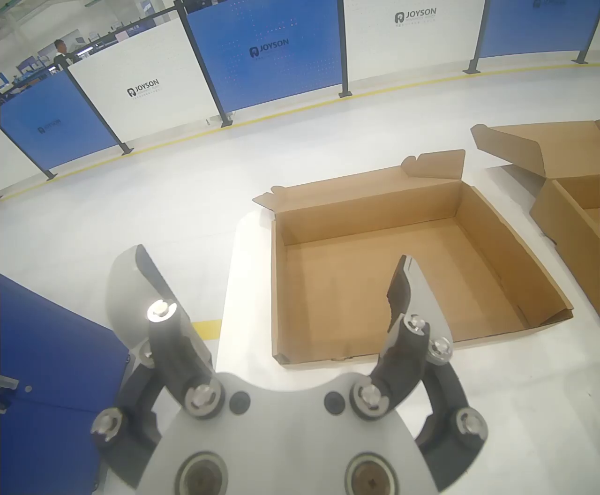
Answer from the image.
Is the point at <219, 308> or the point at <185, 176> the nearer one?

point at <219, 308>

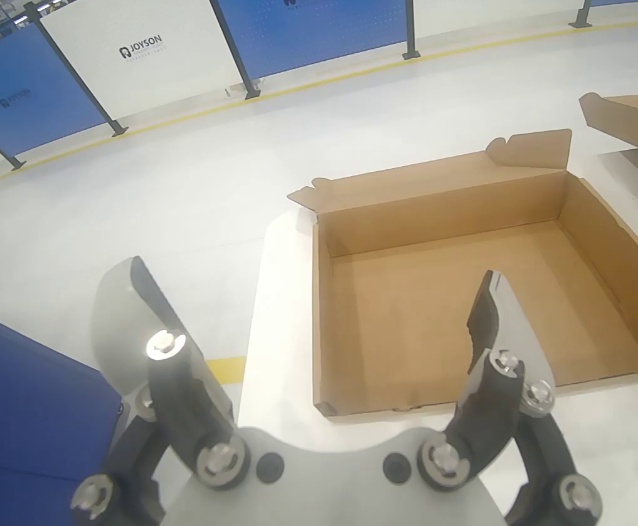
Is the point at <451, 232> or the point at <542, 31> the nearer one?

point at <451, 232>

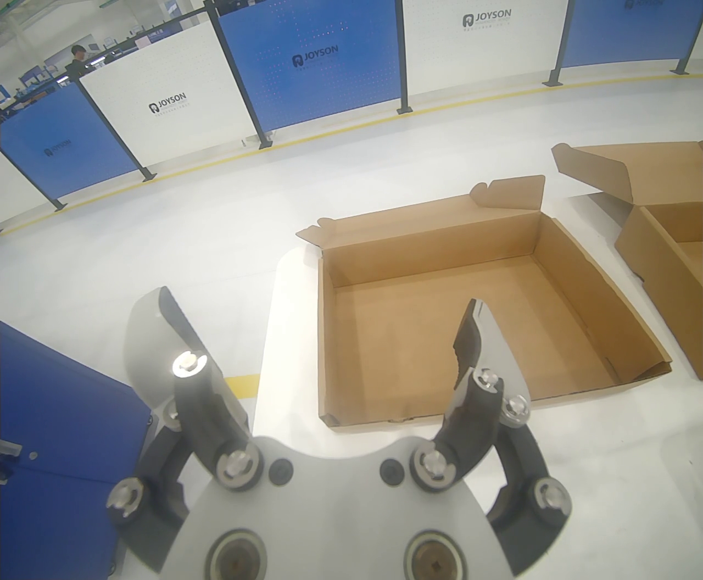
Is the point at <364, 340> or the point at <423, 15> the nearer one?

point at <364, 340>

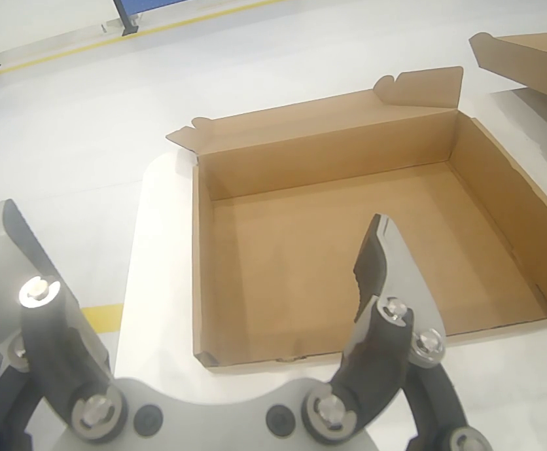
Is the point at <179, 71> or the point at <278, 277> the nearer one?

point at <278, 277>

